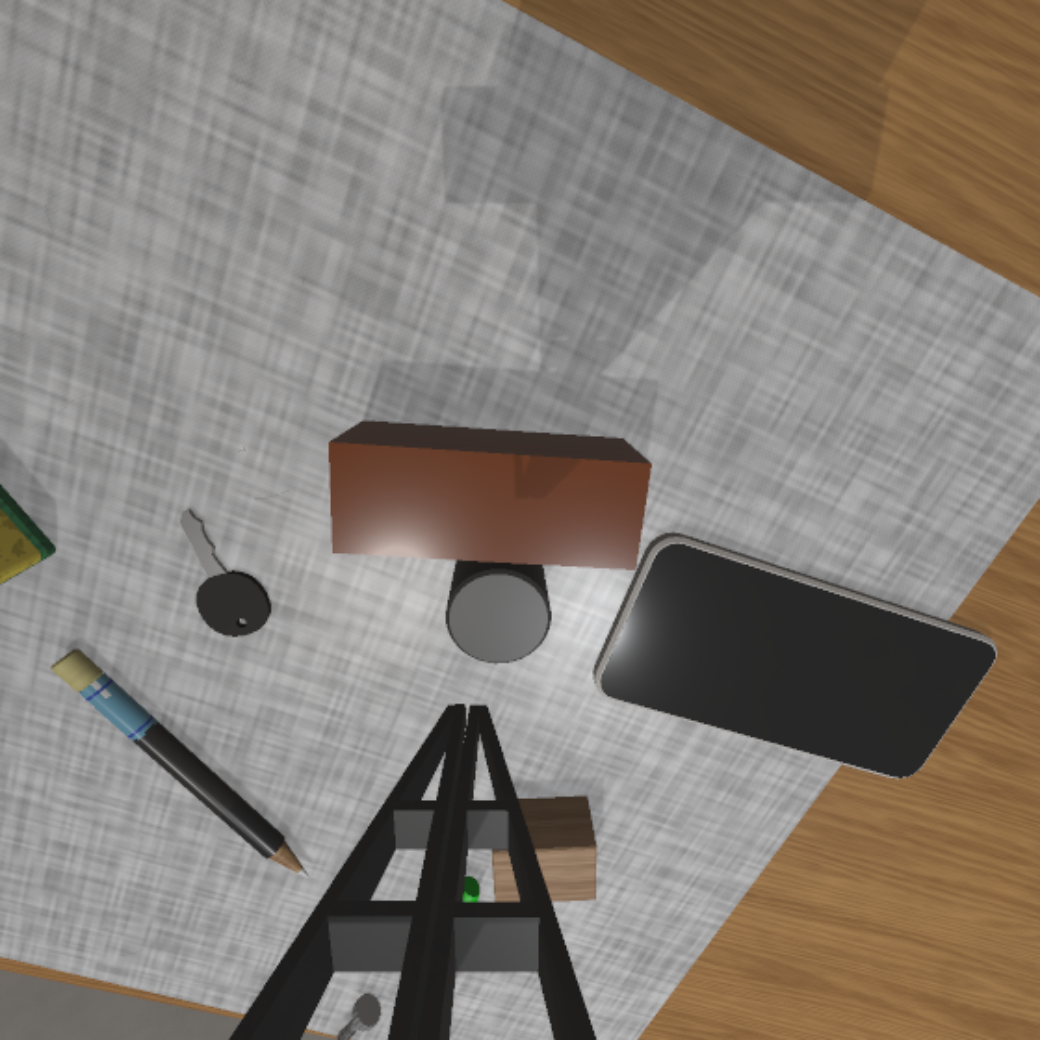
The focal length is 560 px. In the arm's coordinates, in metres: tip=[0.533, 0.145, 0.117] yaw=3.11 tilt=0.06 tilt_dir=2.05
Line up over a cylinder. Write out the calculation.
Cylinder: pixel (498, 610)
Going straight down, the gripper lands at: (479, 581)
Offset right in the picture: about 0.005 m
Offset up in the picture: about -0.010 m
Picture right, in the arm's axes = (cos(yaw), sin(yaw)) = (cos(3.11), sin(3.11)) = (-1.000, 0.032)
Picture up, in the arm's axes = (-sin(yaw), cos(yaw)) = (-0.032, -1.000)
Move = offset right * picture right + offset up * picture up = 0.005 * (-1.000, 0.032) + (-0.010) * (-0.032, -1.000) = (-0.005, 0.010) m
Goal = tip + move = (0.533, 0.145) + (-0.005, 0.010) = (0.528, 0.155) m
Length of the move = sqrt((-0.005)^2 + 0.010^2) = 0.011 m
Lined up before moving (within 0.02 m)? 0.011 < 0.02, so yes
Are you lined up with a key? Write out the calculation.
Key: pixel (225, 587)
Going straight down, the gripper lands at: (479, 581)
Offset right in the picture: about -0.098 m
Offset up in the picture: about -0.018 m
Picture right, in the arm's axes = (cos(yaw), sin(yaw)) = (cos(3.11), sin(3.11)) = (-1.000, 0.032)
Picture up, in the arm's axes = (-sin(yaw), cos(yaw)) = (-0.032, -1.000)
Move = offset right * picture right + offset up * picture up = -0.098 * (-1.000, 0.032) + (-0.018) * (-0.032, -1.000) = (0.099, 0.015) m
Goal = tip + move = (0.533, 0.145) + (0.099, 0.015) = (0.632, 0.160) m
Length of the move = sqrt(0.099^2 + 0.015^2) = 0.100 m
Lined up (within 0.02 m)? 0.100 >= 0.02, so no
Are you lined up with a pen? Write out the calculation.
Pen: pixel (173, 756)
Going straight down, the gripper lands at: (479, 581)
Offset right in the picture: about -0.128 m
Offset up in the picture: about -0.091 m
Picture right, in the arm's axes = (cos(yaw), sin(yaw)) = (cos(3.11), sin(3.11)) = (-1.000, 0.032)
Picture up, in the arm's axes = (-sin(yaw), cos(yaw)) = (-0.032, -1.000)
Move = offset right * picture right + offset up * picture up = -0.128 * (-1.000, 0.032) + (-0.091) * (-0.032, -1.000) = (0.131, 0.087) m
Goal = tip + move = (0.533, 0.145) + (0.131, 0.087) = (0.664, 0.232) m
Length of the move = sqrt(0.131^2 + 0.087^2) = 0.157 m
Lined up (within 0.02 m)? 0.157 >= 0.02, so no
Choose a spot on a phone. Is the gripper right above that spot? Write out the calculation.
Phone: pixel (788, 658)
Going straight down, the gripper lands at: (479, 581)
Offset right in the picture: about 0.122 m
Offset up in the picture: about -0.048 m
Picture right, in the arm's axes = (cos(yaw), sin(yaw)) = (cos(3.11), sin(3.11)) = (-1.000, 0.032)
Picture up, in the arm's axes = (-sin(yaw), cos(yaw)) = (-0.032, -1.000)
Move = offset right * picture right + offset up * picture up = 0.122 * (-1.000, 0.032) + (-0.048) * (-0.032, -1.000) = (-0.120, 0.052) m
Goal = tip + move = (0.533, 0.145) + (-0.120, 0.052) = (0.413, 0.197) m
Length of the move = sqrt((-0.120)^2 + 0.052^2) = 0.131 m
Lined up (within 0.02 m)? 0.131 >= 0.02, so no
